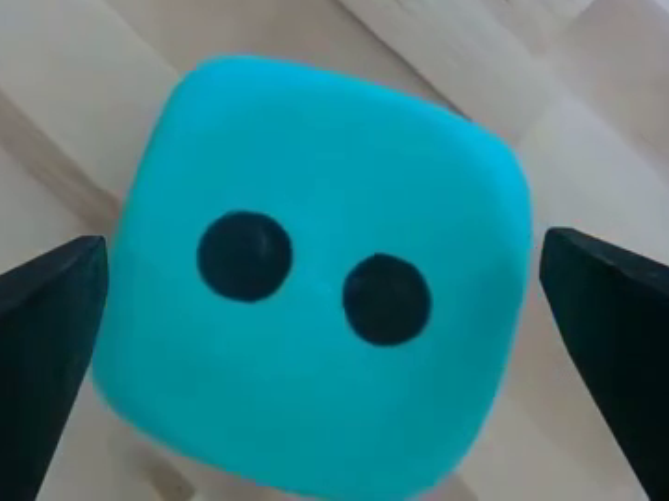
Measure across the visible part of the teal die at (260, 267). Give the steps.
Actual size ≈ 7.8 cm
Edges: (120, 225), (511, 342)
Apparent size = √((511 - 120)² + (342 - 225)²) = 408 px
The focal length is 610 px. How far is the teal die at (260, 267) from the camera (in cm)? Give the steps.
Depth = focal length · actual size / apparent size = 610 · 7.8 / 408 = 11.7 cm
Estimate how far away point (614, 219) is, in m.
0.20
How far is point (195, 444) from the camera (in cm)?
11.1
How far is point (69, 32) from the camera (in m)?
0.20
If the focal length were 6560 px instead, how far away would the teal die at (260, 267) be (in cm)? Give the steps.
Depth = focal length · actual size / apparent size = 6560 · 7.8 / 408 = 125.4 cm
